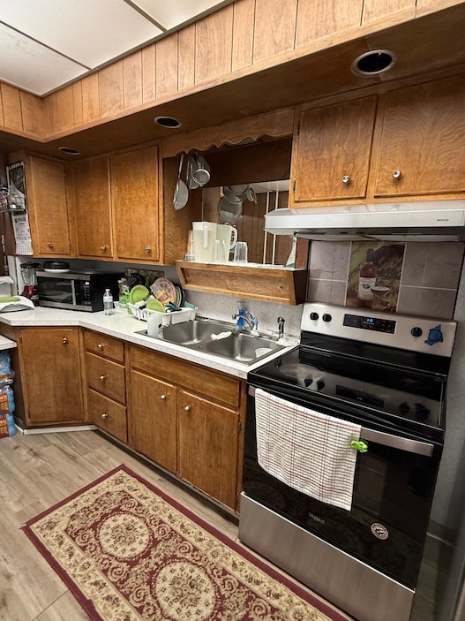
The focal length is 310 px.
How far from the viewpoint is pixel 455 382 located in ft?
4.70

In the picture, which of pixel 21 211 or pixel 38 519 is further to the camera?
pixel 21 211

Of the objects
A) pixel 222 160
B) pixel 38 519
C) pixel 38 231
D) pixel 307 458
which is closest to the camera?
pixel 307 458

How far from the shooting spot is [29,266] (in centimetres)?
279

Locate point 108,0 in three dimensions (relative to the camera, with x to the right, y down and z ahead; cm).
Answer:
(-49, -124, 131)

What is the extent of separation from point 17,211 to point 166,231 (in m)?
1.38

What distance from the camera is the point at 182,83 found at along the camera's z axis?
143 centimetres

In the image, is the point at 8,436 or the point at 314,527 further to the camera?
the point at 8,436

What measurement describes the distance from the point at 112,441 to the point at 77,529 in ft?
2.47

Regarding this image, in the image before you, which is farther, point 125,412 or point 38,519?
point 125,412

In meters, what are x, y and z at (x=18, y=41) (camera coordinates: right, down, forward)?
(-1.06, -1.34, 1.64)

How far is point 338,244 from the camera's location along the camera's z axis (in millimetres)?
1657

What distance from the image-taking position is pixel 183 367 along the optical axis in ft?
5.48

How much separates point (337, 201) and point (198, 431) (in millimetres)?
1325

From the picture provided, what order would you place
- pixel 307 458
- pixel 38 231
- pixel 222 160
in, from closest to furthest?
pixel 307 458, pixel 222 160, pixel 38 231

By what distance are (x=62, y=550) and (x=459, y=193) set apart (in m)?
2.28

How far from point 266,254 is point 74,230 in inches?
68.3

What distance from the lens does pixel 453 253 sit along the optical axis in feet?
4.52

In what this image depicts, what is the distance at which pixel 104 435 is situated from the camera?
7.81 ft

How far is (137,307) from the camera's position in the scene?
2.29 metres

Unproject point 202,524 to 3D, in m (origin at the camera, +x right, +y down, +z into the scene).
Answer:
(-0.15, 1.13, 1.62)

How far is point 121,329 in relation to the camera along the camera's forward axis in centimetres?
204

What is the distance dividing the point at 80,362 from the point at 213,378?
1.28m
